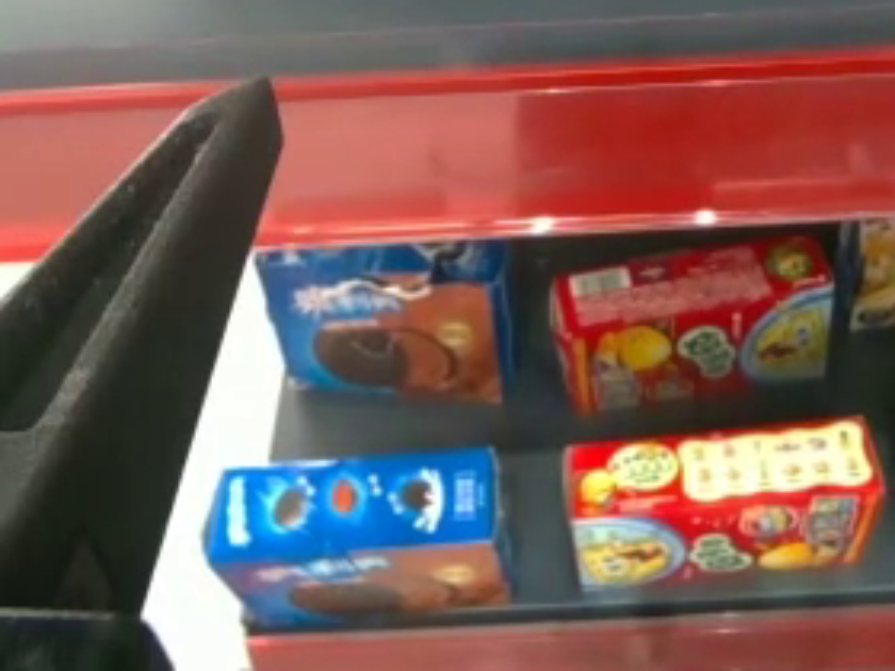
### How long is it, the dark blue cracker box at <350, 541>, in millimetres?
approximately 133 mm

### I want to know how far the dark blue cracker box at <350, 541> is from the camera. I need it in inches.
approximately 18.5 in

